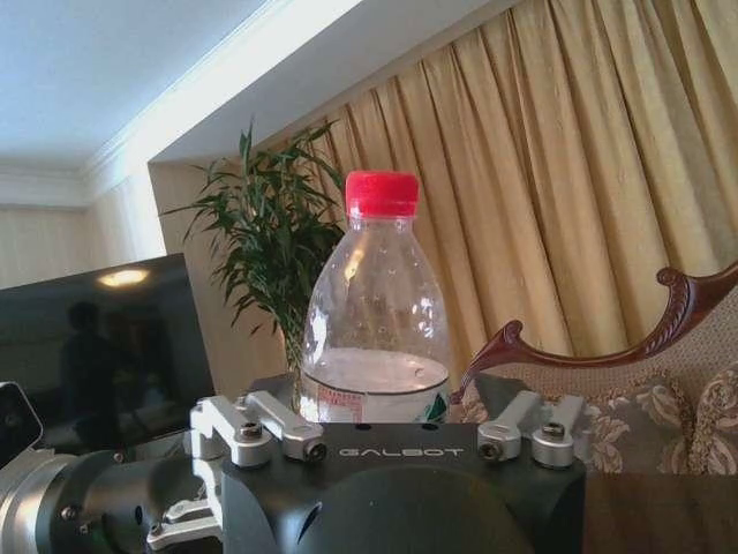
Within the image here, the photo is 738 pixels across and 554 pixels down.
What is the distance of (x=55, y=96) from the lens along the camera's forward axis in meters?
2.262

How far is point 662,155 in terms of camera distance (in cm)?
188.4

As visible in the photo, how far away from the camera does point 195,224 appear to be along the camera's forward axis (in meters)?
2.874

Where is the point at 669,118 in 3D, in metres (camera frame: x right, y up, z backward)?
(1.270, 0.672, -1.860)

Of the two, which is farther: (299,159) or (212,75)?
(299,159)

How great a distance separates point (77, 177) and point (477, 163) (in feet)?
8.952

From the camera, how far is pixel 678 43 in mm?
1864

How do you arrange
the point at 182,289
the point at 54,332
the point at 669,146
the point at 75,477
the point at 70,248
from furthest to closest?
1. the point at 70,248
2. the point at 182,289
3. the point at 54,332
4. the point at 669,146
5. the point at 75,477

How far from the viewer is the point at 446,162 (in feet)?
8.097

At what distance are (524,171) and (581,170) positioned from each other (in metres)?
0.263

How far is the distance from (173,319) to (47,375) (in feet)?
1.985

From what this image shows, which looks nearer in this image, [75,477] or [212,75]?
[75,477]

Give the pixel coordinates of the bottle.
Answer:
(376,336)

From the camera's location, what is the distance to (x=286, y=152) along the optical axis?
222.5cm

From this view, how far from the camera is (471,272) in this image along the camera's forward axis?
7.998ft

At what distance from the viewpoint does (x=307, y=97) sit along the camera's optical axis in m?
2.453

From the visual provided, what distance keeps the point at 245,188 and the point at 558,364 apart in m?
1.646

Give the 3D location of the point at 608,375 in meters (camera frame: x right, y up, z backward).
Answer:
(0.846, -0.333, -1.554)
